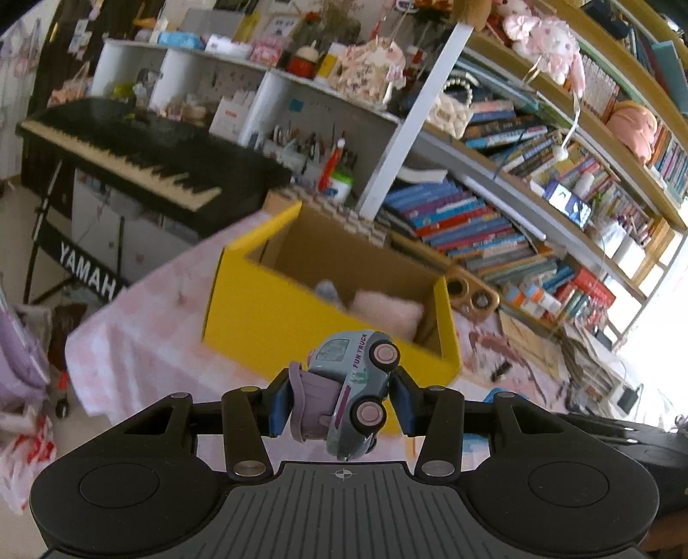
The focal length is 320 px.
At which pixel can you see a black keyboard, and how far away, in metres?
(129, 151), 0.576 metres

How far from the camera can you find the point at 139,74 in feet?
2.921

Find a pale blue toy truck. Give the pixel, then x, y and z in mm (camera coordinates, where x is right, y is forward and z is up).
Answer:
(357, 387), at (5, 121, -35)

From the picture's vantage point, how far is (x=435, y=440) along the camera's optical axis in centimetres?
7.0

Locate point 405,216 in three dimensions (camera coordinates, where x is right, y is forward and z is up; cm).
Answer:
(15.9, 82.7, 21.2)

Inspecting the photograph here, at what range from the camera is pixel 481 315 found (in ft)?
2.172

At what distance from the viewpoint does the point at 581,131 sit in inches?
24.54

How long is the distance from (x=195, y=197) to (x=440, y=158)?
707 mm

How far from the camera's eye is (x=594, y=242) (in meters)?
0.669

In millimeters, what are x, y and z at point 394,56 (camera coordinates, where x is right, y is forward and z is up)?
(111, 568, 541)

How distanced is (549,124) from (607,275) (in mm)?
691

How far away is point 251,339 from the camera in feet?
0.968

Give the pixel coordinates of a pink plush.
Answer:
(387, 312)

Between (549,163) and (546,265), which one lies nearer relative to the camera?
(549,163)

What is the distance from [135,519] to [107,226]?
131.9 cm

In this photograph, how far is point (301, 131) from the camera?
3.043 feet

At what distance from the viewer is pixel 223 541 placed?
0.039m

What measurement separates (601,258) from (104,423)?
5.132 feet

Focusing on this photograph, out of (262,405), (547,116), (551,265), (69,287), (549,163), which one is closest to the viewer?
(262,405)

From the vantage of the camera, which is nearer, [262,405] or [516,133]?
[262,405]
